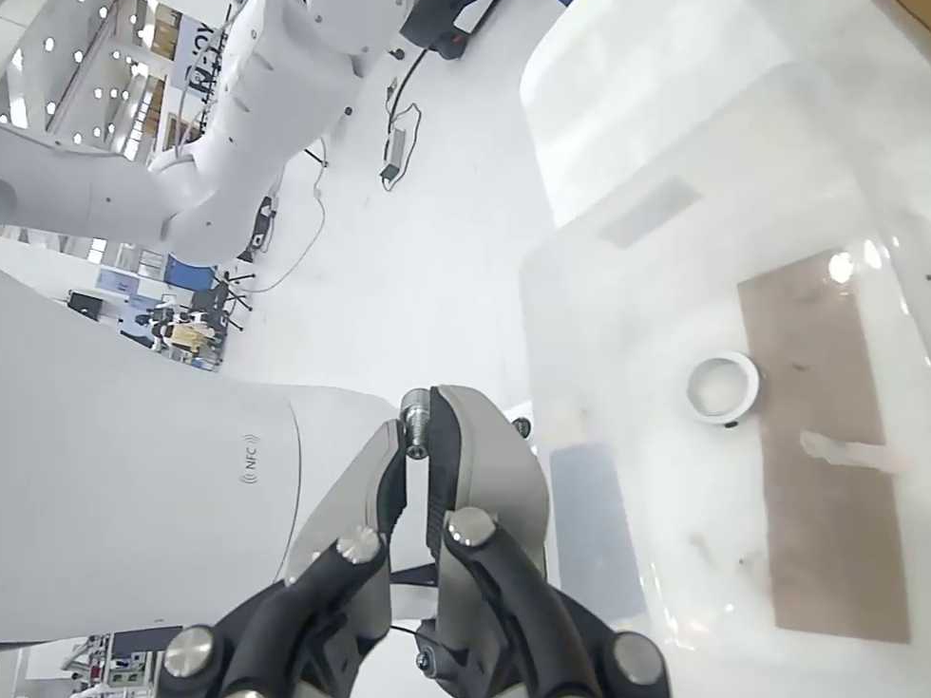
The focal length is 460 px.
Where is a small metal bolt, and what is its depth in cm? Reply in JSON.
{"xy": [414, 410], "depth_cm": 12.8}
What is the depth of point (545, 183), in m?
0.465
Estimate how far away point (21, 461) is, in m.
0.243
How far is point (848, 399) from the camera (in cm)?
24.1
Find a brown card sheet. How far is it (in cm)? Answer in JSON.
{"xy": [822, 529], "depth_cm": 24.1}
